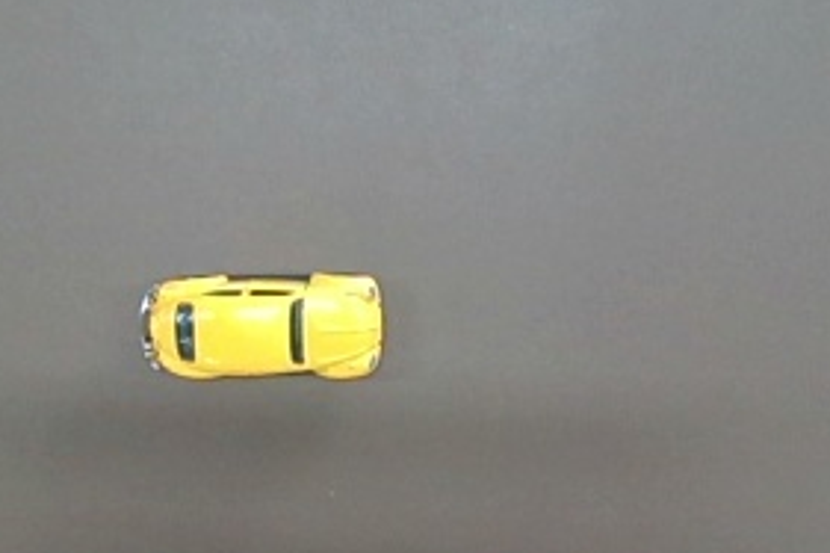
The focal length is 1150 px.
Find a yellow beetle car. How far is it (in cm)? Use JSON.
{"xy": [211, 329], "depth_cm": 50.6}
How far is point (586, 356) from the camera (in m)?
0.541
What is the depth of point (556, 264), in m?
0.534
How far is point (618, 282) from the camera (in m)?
0.535
